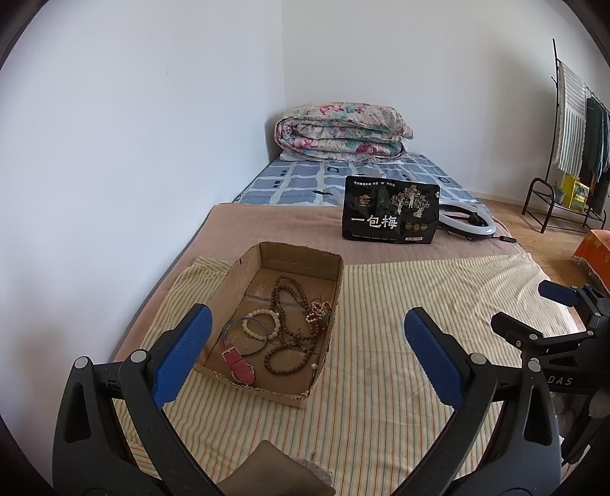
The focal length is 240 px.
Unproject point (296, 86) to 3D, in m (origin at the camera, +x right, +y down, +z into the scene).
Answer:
(-0.068, -1.089, 1.405)

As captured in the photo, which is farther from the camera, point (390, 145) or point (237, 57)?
point (390, 145)

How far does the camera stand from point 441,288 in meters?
0.41

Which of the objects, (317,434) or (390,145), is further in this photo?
(390,145)

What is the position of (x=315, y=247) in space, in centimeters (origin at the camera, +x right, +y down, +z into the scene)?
(2.2, 1.6, 54.0)

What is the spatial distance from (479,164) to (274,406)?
2130mm

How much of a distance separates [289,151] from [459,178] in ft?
4.68

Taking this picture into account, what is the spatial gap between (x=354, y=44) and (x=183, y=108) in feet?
4.63

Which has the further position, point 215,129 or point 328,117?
point 328,117

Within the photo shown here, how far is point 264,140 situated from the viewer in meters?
1.14

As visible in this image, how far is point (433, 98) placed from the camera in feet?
4.29

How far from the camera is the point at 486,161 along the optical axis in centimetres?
146.7

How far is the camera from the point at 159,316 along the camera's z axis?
1.159ft

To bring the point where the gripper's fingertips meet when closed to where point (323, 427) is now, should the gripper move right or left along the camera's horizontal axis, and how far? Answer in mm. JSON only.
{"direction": "right", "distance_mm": 21}

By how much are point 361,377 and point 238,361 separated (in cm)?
16.7

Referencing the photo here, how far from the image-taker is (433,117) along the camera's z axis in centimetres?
138.9

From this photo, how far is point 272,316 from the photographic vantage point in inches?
13.96

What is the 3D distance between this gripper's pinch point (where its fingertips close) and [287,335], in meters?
0.23

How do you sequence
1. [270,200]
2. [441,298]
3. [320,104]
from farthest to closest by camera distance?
[320,104] > [270,200] > [441,298]

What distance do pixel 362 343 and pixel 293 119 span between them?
1.10 metres

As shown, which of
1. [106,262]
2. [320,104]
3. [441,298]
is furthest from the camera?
[320,104]

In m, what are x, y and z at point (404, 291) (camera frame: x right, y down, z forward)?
(0.184, 0.095, 0.408)

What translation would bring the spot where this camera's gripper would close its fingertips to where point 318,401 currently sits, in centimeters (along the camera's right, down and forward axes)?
(1.7, 17.3, 12.1)

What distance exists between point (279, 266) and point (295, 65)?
1.54m

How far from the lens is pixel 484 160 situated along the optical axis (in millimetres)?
1469

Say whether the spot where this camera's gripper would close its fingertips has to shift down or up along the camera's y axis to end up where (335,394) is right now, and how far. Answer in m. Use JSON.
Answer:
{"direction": "down", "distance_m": 0.167}

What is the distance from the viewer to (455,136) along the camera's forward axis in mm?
1428
